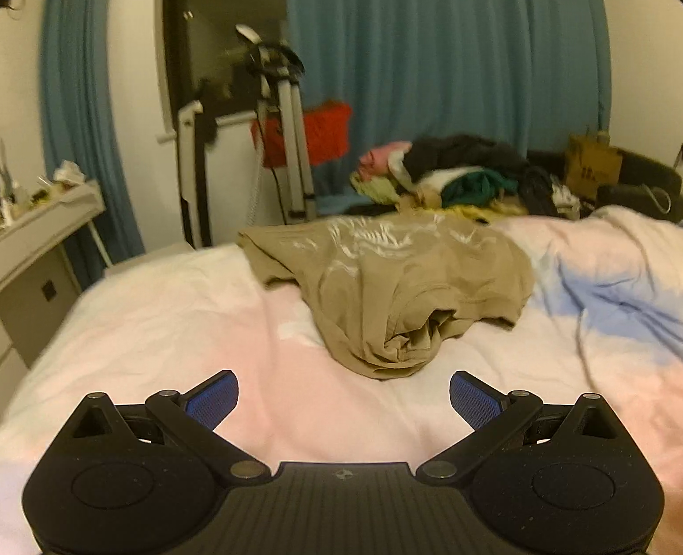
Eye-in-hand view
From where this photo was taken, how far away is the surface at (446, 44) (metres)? Estimated at 1.174 metres.
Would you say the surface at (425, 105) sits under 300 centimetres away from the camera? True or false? True.
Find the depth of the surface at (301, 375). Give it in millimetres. Maybe 240 millimetres.
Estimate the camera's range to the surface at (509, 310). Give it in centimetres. 27.7 centimetres from the camera.
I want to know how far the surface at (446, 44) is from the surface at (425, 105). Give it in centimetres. ~33.6 centimetres
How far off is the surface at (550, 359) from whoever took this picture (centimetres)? Depth: 23.4 centimetres.
